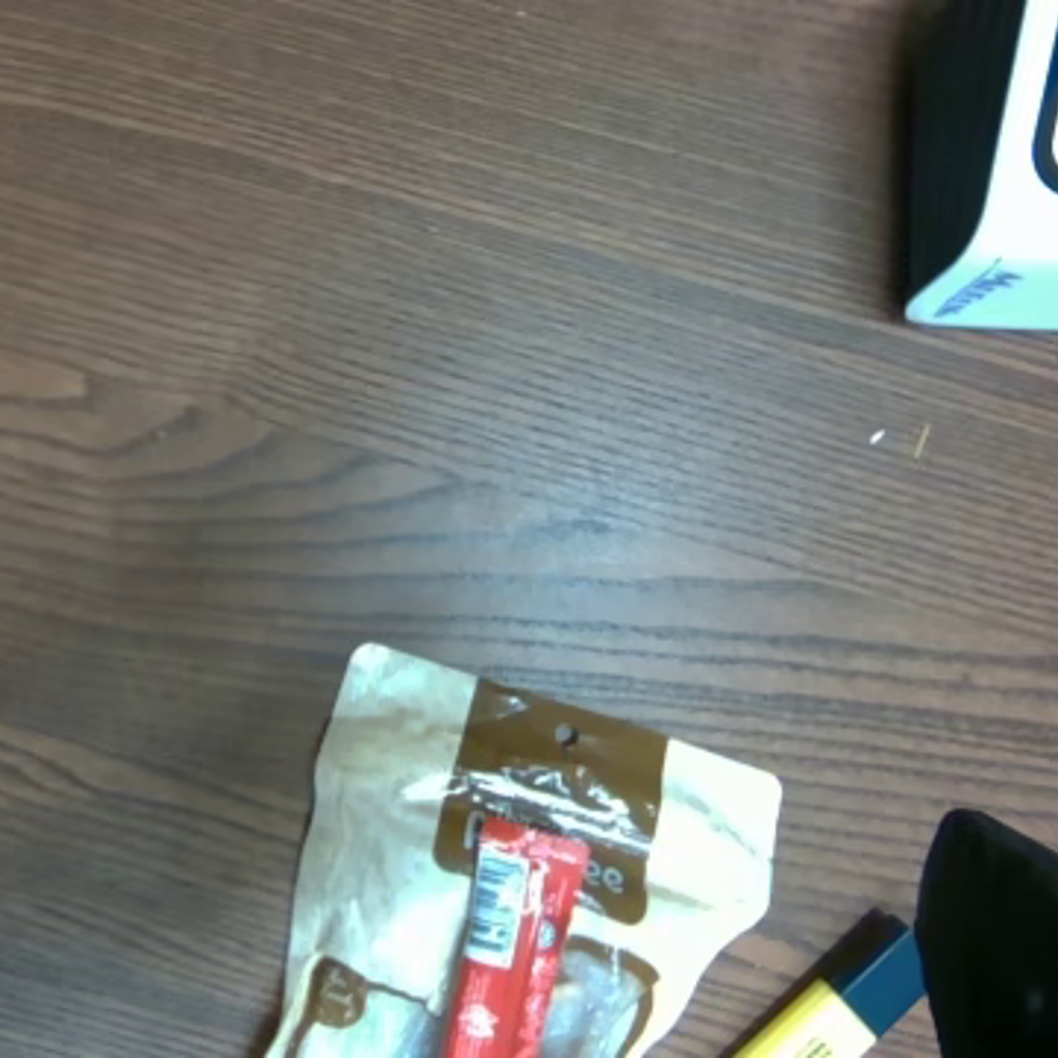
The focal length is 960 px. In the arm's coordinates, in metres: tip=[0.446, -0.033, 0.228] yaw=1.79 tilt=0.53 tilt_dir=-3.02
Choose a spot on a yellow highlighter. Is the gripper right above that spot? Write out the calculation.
Yellow highlighter: at (844, 1012)
Going straight down, the gripper lands at: (354, 678)
Error right in the picture ≈ 0.164 m
Error up in the picture ≈ -0.107 m
Picture right, in the arm's axes = (cos(yaw), sin(yaw)) = (cos(1.79), sin(1.79)) = (-0.217, 0.976)
Picture up, in the arm's axes = (-sin(yaw), cos(yaw)) = (-0.976, -0.217)
Move = error right × picture right + error up × picture up = 0.164 × (-0.217, 0.976) + (-0.107) × (-0.976, -0.217) = (0.069, 0.183) m
New position = tip + move = (0.446, -0.033) + (0.069, 0.183) = (0.515, 0.150) m
Length of the move = √(0.069² + 0.183²) = 0.196 m
Lined up (within 0.02 m)? 0.196 ≥ 0.02, so no
